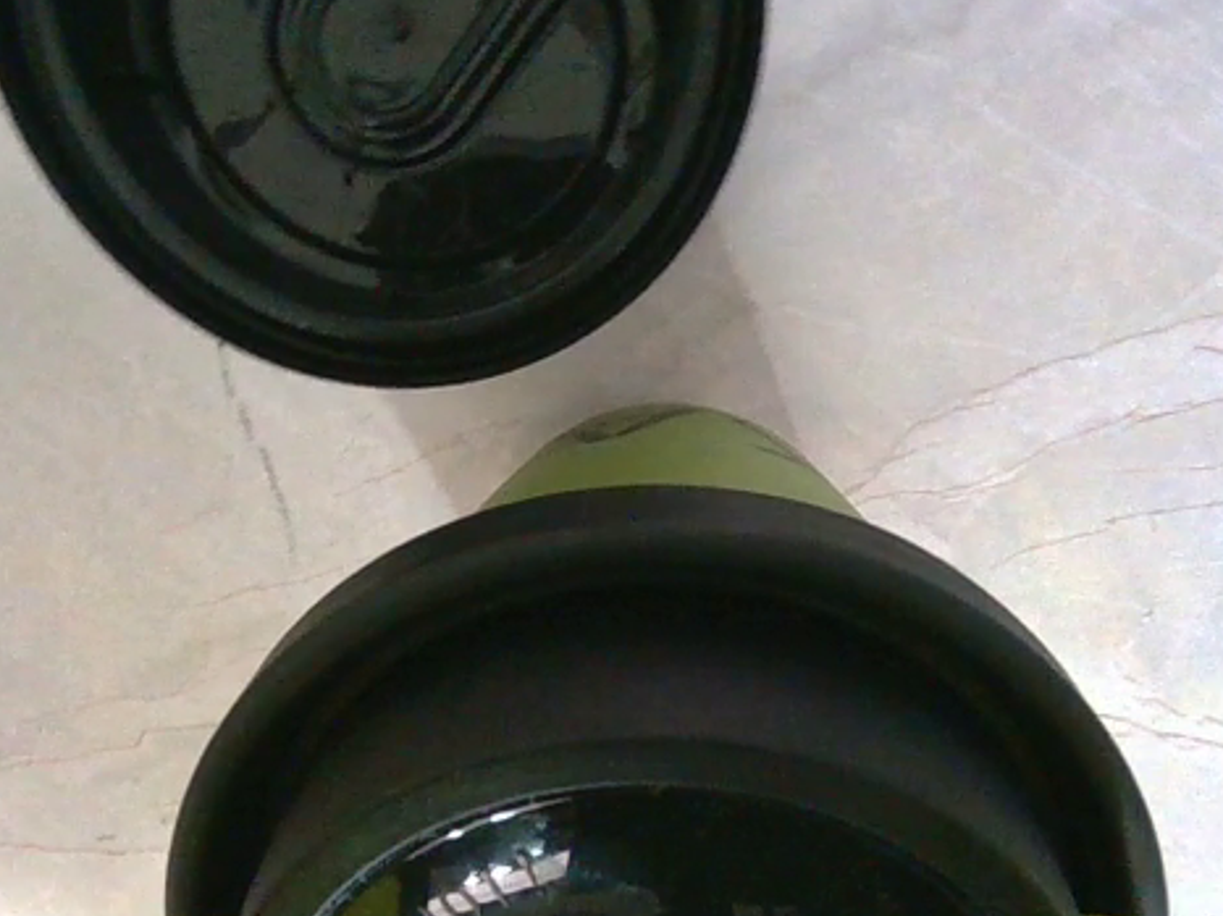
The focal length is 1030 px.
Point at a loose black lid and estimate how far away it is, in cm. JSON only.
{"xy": [360, 116], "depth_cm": 13.8}
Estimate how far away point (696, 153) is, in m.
0.128
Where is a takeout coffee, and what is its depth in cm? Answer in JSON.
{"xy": [662, 746], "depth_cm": 6.6}
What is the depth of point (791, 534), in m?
0.075
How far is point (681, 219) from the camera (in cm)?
13.1
